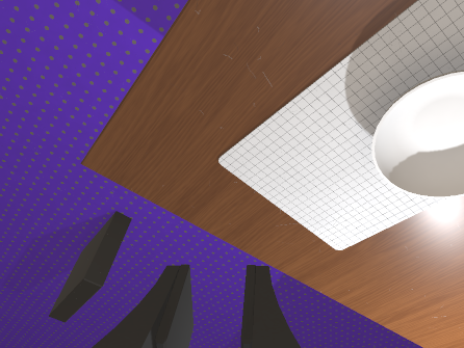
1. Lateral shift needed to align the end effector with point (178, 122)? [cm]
Roughly 9.1cm to the left.
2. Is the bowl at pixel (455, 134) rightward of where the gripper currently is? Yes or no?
yes
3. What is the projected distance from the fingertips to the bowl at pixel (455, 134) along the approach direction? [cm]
About 35.2cm.
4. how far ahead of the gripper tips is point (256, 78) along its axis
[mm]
Approximately 353mm.
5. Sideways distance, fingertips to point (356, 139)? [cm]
11.5cm to the right, more or less.
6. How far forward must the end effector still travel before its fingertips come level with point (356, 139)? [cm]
About 37.0cm.
